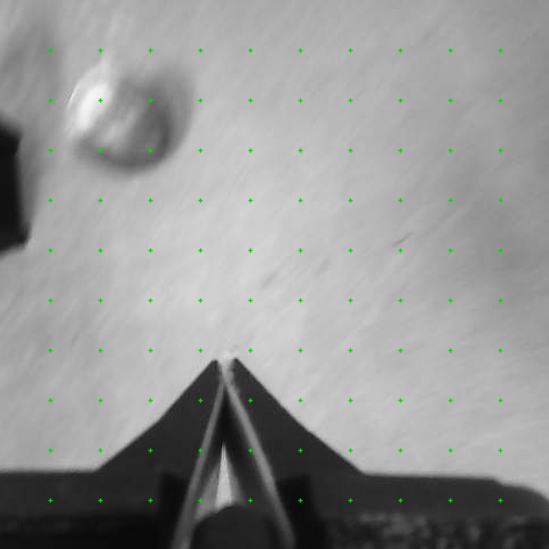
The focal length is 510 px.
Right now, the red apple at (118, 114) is twenty-seven centimetres from the gripper tips.
